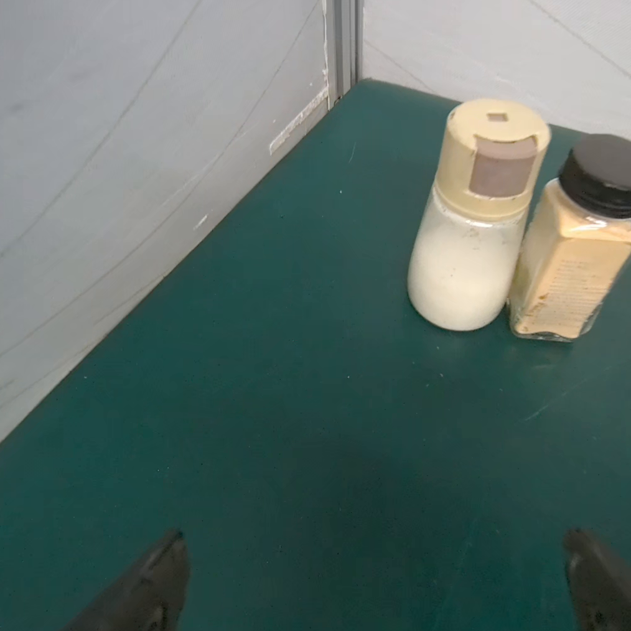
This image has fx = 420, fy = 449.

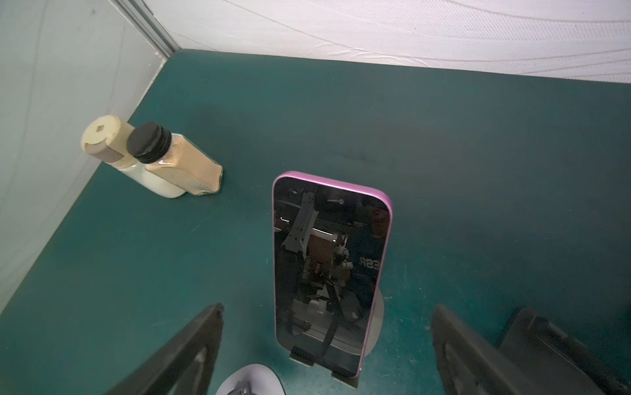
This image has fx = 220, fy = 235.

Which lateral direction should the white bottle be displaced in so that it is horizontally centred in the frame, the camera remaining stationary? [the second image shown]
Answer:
Right.
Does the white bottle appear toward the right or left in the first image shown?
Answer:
Right.
